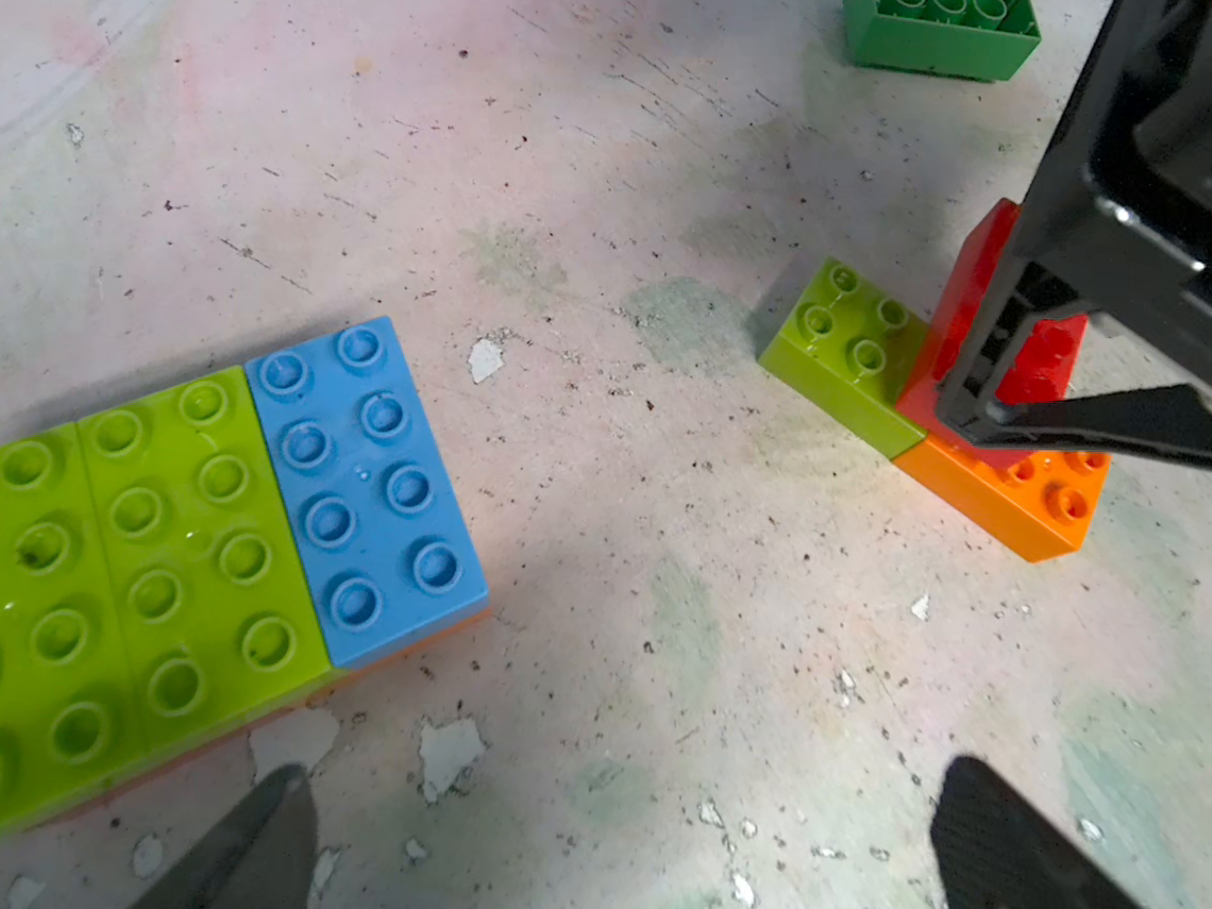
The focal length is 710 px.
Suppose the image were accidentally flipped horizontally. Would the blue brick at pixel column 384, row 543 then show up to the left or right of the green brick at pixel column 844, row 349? right
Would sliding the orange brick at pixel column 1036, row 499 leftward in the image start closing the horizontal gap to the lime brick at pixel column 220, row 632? yes
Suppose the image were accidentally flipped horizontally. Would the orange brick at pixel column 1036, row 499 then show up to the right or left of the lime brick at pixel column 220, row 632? left
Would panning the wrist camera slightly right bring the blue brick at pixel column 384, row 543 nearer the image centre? no
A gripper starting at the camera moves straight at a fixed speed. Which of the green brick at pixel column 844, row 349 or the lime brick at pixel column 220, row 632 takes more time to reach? the green brick
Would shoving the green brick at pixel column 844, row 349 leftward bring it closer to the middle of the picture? yes
